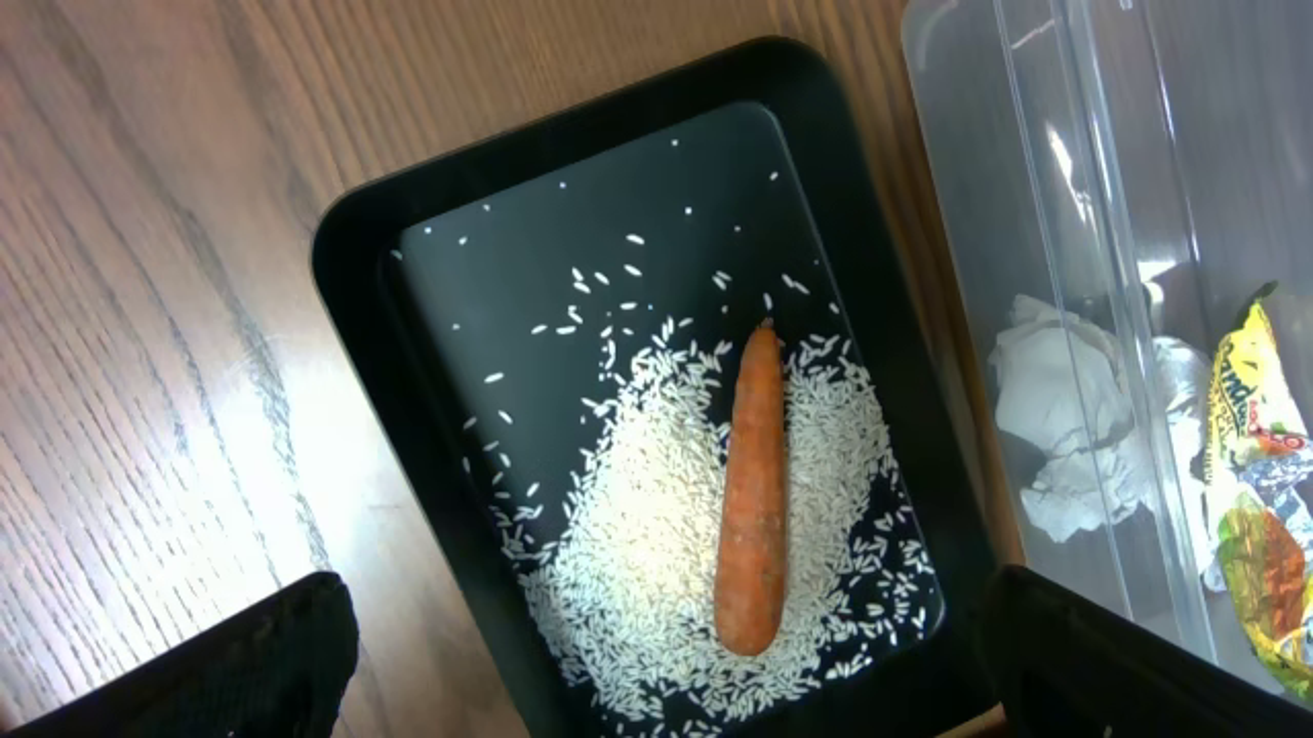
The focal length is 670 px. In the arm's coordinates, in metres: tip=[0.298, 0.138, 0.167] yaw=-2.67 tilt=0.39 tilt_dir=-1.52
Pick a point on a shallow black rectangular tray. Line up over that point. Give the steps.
Shallow black rectangular tray: pixel (764, 80)
Going straight down, the gripper lands at: (586, 410)
Offset right in the image ≈ 0.065 m
Offset up in the image ≈ 0.127 m
Image right, in the arm's axes = (cos(yaw), sin(yaw)) = (cos(-2.67), sin(-2.67)) = (-0.891, -0.454)
Image up, in the arm's axes = (-sin(yaw), cos(yaw)) = (0.454, -0.891)
Move = offset right × image right + offset up × image up = 0.065 × (-0.891, -0.454) + 0.127 × (0.454, -0.891) = (0.000, -0.143) m
New position = tip + move = (0.298, 0.138) + (0.000, -0.143) = (0.298, -0.005) m
Length of the move = √(0.000² + (-0.143)²) = 0.143 m
Already lined up (within 0.02 m)? 0.143 ≥ 0.02, so no
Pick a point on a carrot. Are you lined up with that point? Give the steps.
Carrot: pixel (753, 525)
Going straight down, the gripper lands at: (586, 410)
Offset right in the image ≈ 0.062 m
Offset up in the image ≈ -0.041 m
Image right, in the arm's axes = (cos(yaw), sin(yaw)) = (cos(-2.67), sin(-2.67)) = (-0.891, -0.454)
Image up, in the arm's axes = (-sin(yaw), cos(yaw)) = (0.454, -0.891)
Move = offset right × image right + offset up × image up = 0.062 × (-0.891, -0.454) + (-0.041) × (0.454, -0.891) = (-0.074, 0.008) m
New position = tip + move = (0.298, 0.138) + (-0.074, 0.008) = (0.224, 0.146) m
Length of the move = √((-0.074)² + 0.008²) = 0.074 m
Lined up (within 0.02 m)? 0.074 ≥ 0.02, so no
